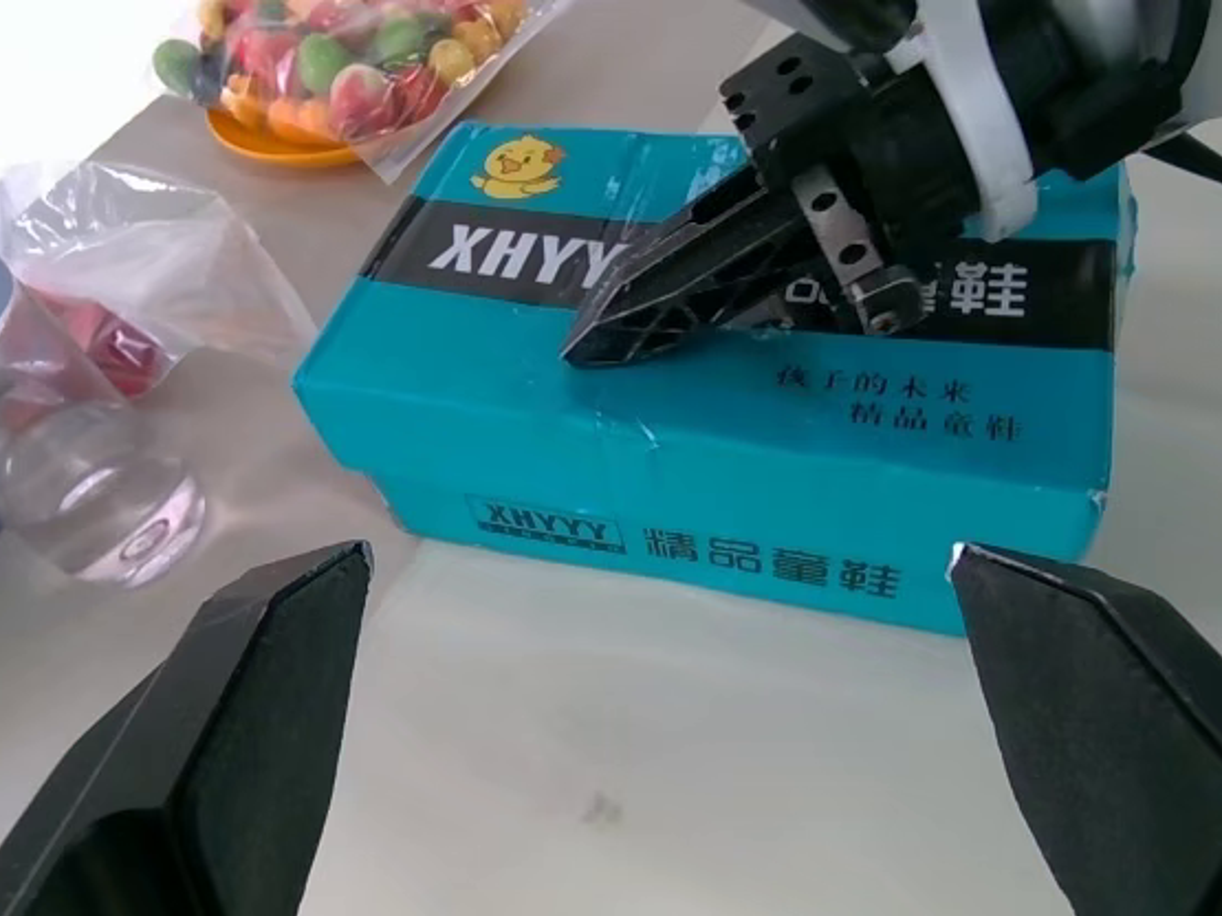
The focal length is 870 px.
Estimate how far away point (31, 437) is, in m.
0.287
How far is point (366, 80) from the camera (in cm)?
44.4
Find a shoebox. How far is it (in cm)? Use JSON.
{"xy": [551, 351], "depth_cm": 24.7}
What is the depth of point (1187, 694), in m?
0.066
